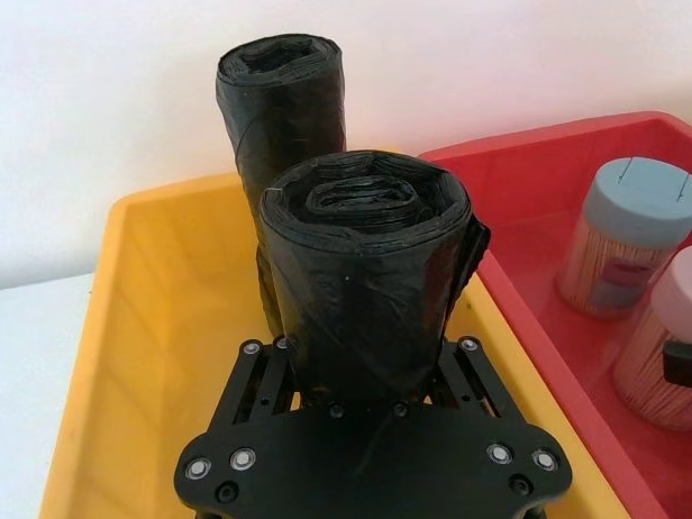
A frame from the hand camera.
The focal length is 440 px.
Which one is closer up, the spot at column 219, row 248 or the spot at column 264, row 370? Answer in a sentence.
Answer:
Of the spot at column 219, row 248 and the spot at column 264, row 370, the lower depth value goes to the spot at column 264, row 370.
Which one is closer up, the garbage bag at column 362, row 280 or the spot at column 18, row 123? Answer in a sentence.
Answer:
Of the garbage bag at column 362, row 280 and the spot at column 18, row 123, the lower depth value goes to the garbage bag at column 362, row 280.
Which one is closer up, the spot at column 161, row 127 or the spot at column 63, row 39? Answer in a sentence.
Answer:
Of the spot at column 161, row 127 and the spot at column 63, row 39, the lower depth value goes to the spot at column 63, row 39.
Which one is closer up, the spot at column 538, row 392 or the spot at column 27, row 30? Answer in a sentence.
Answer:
Of the spot at column 538, row 392 and the spot at column 27, row 30, the lower depth value goes to the spot at column 538, row 392.
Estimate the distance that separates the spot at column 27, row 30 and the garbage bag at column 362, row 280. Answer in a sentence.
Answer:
The 3D distance between the spot at column 27, row 30 and the garbage bag at column 362, row 280 comes to 256 mm.
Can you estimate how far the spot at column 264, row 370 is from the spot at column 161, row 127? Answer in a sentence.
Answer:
The Euclidean distance from the spot at column 161, row 127 to the spot at column 264, row 370 measures 208 mm.
